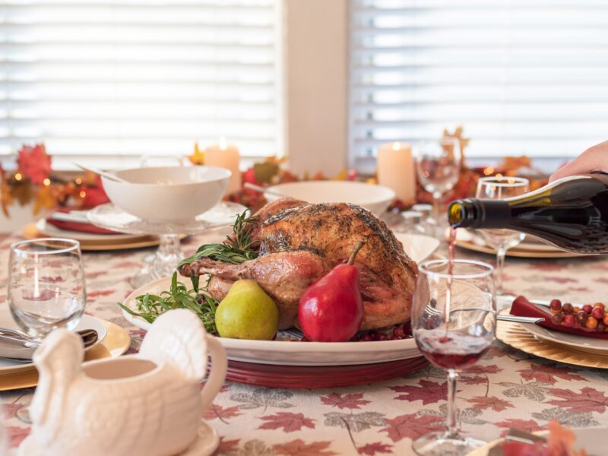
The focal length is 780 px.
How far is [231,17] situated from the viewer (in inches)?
122

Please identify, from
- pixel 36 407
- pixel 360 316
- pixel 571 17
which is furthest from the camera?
pixel 571 17

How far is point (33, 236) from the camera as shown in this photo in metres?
1.90

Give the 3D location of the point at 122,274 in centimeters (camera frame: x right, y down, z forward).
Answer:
(-37, 10, 160)

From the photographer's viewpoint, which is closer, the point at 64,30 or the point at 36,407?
the point at 36,407

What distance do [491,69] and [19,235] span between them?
1980mm

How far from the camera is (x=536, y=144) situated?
319 cm

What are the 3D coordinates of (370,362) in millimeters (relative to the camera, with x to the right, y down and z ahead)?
(85, 172, 997)

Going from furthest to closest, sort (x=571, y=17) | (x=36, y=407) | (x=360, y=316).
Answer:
1. (x=571, y=17)
2. (x=360, y=316)
3. (x=36, y=407)

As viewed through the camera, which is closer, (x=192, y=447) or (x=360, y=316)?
(x=192, y=447)

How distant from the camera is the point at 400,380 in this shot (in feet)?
3.34

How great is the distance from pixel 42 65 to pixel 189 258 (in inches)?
89.4

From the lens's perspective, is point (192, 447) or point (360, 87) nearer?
point (192, 447)

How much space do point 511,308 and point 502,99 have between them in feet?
6.88

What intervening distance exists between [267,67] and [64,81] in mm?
814

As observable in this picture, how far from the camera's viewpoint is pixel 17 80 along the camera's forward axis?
10.2 feet

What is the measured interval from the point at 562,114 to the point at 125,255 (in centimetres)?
207

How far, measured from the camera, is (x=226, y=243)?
1217mm

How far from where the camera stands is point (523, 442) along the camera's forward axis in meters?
0.74

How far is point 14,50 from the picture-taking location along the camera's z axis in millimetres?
3090

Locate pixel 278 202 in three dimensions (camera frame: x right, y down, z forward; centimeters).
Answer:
(-4, -4, 127)

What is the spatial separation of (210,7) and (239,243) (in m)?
2.09

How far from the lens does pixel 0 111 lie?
3.13 metres
